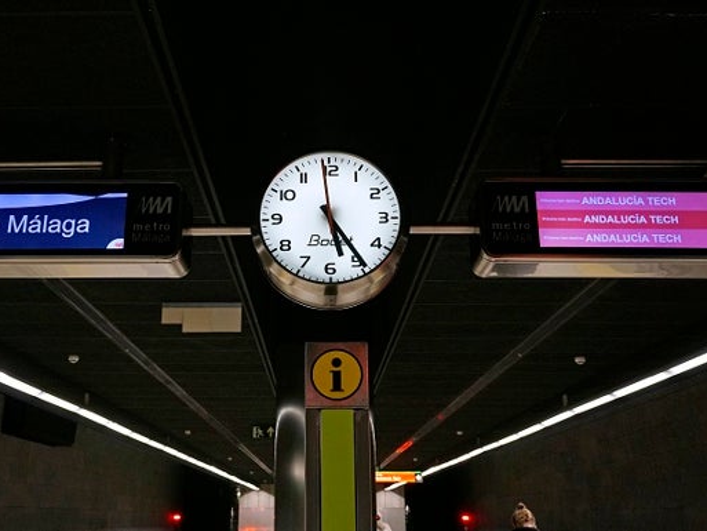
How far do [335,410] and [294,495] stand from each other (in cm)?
132

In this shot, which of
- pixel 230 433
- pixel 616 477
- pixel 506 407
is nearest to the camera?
pixel 616 477

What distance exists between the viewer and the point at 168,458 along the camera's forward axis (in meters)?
18.0

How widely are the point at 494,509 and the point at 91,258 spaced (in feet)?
53.1

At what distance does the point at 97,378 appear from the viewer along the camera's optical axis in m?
9.25

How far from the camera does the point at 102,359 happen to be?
8.16m

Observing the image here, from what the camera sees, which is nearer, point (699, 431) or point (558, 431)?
point (699, 431)

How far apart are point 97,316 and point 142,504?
1105cm

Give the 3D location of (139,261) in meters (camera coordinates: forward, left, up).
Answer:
(2.77, 0.81, 0.02)

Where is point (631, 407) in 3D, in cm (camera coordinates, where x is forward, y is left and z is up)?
(926, -348, -178)

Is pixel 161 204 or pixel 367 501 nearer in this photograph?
pixel 161 204

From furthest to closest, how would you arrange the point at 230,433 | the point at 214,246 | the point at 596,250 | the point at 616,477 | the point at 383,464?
1. the point at 383,464
2. the point at 230,433
3. the point at 616,477
4. the point at 214,246
5. the point at 596,250

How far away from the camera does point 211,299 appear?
20.2 ft

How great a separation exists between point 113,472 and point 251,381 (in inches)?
221

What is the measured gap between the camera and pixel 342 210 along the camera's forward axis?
2955 mm

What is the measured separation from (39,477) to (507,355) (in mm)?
6521

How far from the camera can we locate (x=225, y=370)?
8.91 metres

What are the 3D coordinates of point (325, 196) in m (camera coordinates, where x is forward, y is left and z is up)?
(2.93, 0.11, 0.28)

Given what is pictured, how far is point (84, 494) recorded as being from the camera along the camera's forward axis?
11.9 meters

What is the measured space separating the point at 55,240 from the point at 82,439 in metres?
10.0

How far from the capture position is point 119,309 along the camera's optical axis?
20.6 ft

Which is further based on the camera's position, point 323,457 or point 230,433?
point 230,433

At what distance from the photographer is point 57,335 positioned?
7125 mm
